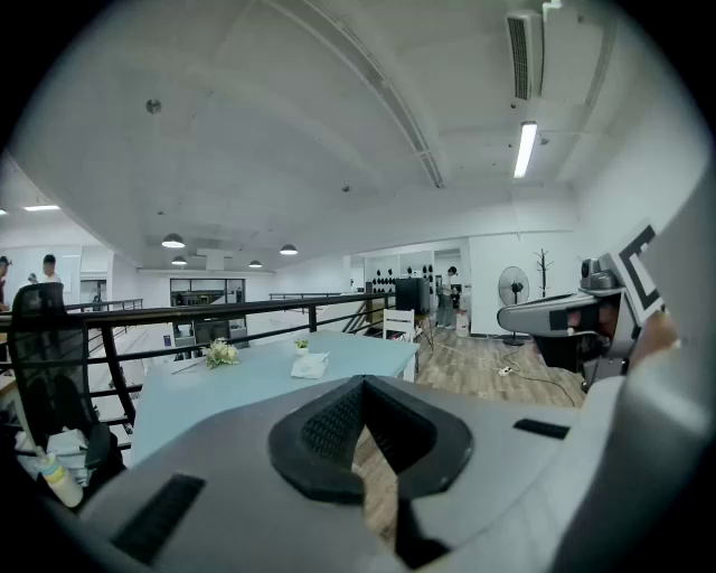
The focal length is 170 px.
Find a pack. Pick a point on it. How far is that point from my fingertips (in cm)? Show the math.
Where the fingertips would meet: at (373, 367), depth ≈ 11.0 cm
Pack: at (310, 364), depth ≈ 60.6 cm
Forward = object depth − fingertip depth = 60.6 − 11.0 = 49.6 cm
Right of the fingertips ≈ -20.6 cm
Down from the fingertips ≈ 23.4 cm
Total distance = √(forward² + right² + down²) = √(49.6² + (-20.6)² + 23.4²) = 58.6 cm
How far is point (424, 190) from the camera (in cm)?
352.9
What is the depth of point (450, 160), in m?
2.46
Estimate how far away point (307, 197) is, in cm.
382.7
